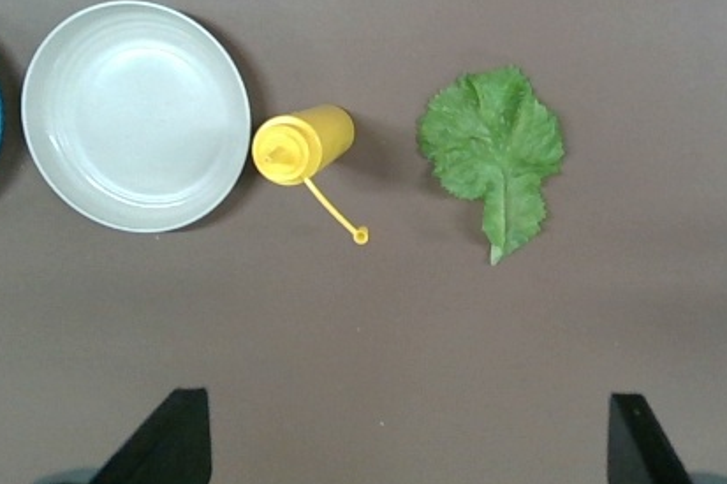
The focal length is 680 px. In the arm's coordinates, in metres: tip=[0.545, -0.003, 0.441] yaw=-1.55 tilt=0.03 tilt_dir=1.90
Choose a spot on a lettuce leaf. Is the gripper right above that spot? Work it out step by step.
Lettuce leaf: pixel (493, 150)
Where the gripper would land: (459, 169)
Offset right in the picture ≈ 0.030 m
Offset up in the picture ≈ 0.016 m
Picture right, in the arm's axes = (cos(yaw), sin(yaw)) = (cos(-1.55), sin(-1.55)) = (0.021, -1.000)
Picture up, in the arm's axes = (-sin(yaw), cos(yaw)) = (1.000, 0.021)
Move = offset right × picture right + offset up × picture up = 0.030 × (0.021, -1.000) + 0.016 × (1.000, 0.021) = (0.017, -0.030) m
Goal = tip + move = (0.545, -0.003) + (0.017, -0.030) = (0.562, -0.033) m
Length of the move = √(0.017² + (-0.030)²) = 0.034 m
Lined up (within 0.02 m)? 0.034 ≥ 0.02, so no
